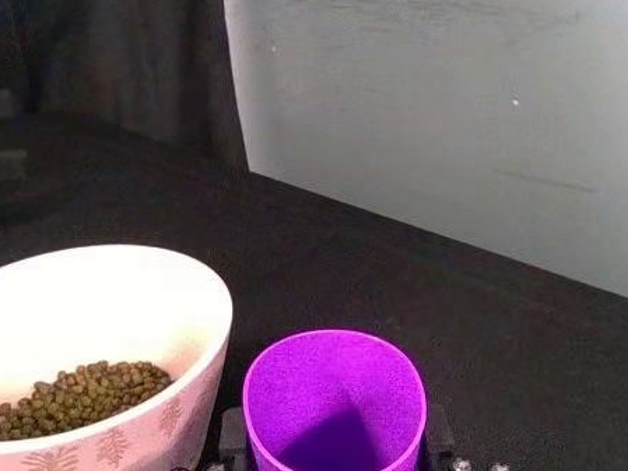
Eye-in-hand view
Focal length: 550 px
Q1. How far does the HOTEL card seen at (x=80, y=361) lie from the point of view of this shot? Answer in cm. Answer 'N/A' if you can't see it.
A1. N/A

Q2. Where along the depth axis is the bowl seen at (x=53, y=387), counting from the camera? Answer in cm. Answer 'N/A' if you can't see it.
A2. 26.8 cm

Q3. Depth check: which is nearer the camera, the spot at pixel (x=4, y=222) or the beans? Answer 'N/A' if you can't see it.
A3. the beans

